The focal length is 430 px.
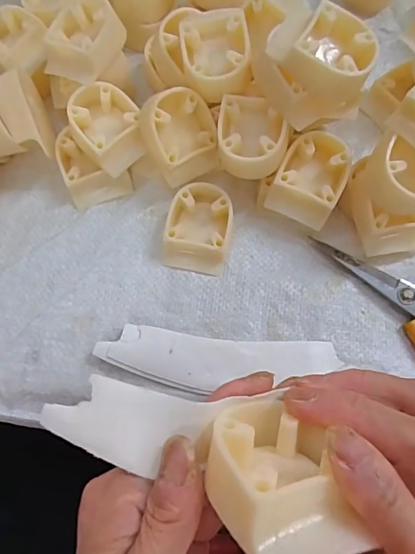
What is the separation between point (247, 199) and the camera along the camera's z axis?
1.085 feet

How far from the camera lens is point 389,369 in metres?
0.29

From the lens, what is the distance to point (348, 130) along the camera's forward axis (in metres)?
0.35

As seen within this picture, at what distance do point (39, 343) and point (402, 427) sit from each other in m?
0.23

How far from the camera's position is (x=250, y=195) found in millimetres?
331

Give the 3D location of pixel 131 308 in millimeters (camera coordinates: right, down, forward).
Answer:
(-53, 22, 300)

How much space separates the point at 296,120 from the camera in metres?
0.28

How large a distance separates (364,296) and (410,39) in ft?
0.64

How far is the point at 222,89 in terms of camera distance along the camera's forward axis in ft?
0.96

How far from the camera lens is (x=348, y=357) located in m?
0.29

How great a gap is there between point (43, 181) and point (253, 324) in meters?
0.20

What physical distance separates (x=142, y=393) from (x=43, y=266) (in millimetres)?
184

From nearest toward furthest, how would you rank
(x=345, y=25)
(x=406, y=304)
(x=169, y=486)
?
(x=169, y=486) < (x=345, y=25) < (x=406, y=304)

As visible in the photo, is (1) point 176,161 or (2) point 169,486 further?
(1) point 176,161

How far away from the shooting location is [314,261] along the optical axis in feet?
1.03

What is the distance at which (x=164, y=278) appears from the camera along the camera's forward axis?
309 millimetres

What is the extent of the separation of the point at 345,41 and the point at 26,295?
0.27 m

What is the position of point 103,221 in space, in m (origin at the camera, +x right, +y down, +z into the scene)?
(-0.078, -0.041, 0.322)

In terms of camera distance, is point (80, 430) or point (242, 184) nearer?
point (80, 430)

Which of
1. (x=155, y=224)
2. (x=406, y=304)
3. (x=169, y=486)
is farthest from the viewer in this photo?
(x=155, y=224)

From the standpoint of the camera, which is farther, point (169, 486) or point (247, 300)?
point (247, 300)

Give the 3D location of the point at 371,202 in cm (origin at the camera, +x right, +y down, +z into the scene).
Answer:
(10.9, -4.9, 28.7)

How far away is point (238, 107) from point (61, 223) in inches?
6.03
